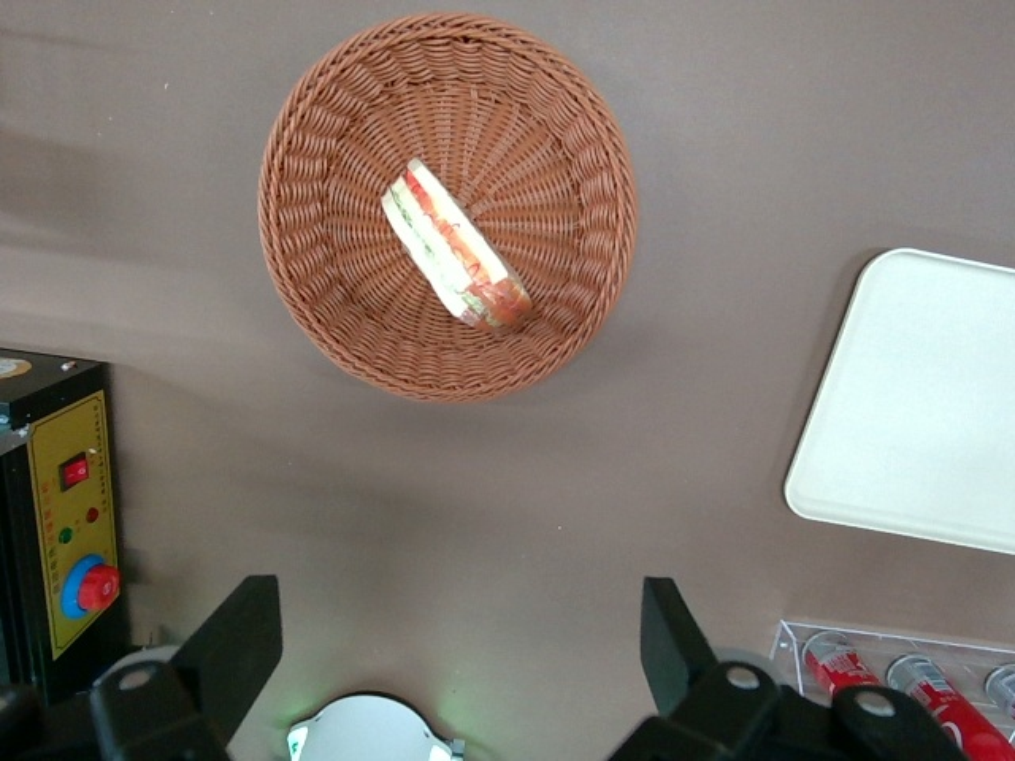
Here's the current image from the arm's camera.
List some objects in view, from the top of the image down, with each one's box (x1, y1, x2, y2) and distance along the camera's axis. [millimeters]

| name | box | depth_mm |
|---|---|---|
| brown wicker basket | [259, 14, 636, 401] | 504 |
| wrapped sandwich | [382, 159, 533, 331] | 422 |
| white tray | [785, 249, 1015, 553] | 575 |
| black yellow control box | [0, 349, 128, 704] | 546 |
| red soda can | [802, 631, 880, 696] | 619 |
| red soda can | [887, 655, 1015, 761] | 627 |

